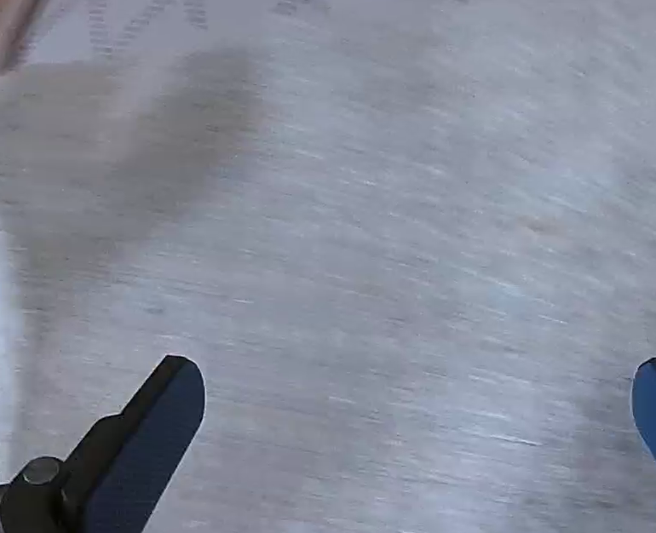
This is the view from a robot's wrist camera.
The spot at x=3, y=22 or the spot at x=31, y=423: which one is nearer the camera?
Answer: The spot at x=31, y=423
Roughly how far is the spot at x=31, y=423 from the spot at x=191, y=228 in the actual scene? I need it in m. Roughly is fine.
Answer: 0.12m
Depth difference? the spot at x=122, y=145 vs. the spot at x=588, y=526. I need it in m. Roughly is fine.
Answer: 0.05m
I'm wondering how far the spot at x=588, y=526 is from the spot at x=3, y=22. I need it in m. Roughly is fine.
Answer: 0.40m
Which one is more distant from the lens: the spot at x=593, y=173 or the spot at x=1, y=334?
Answer: The spot at x=1, y=334
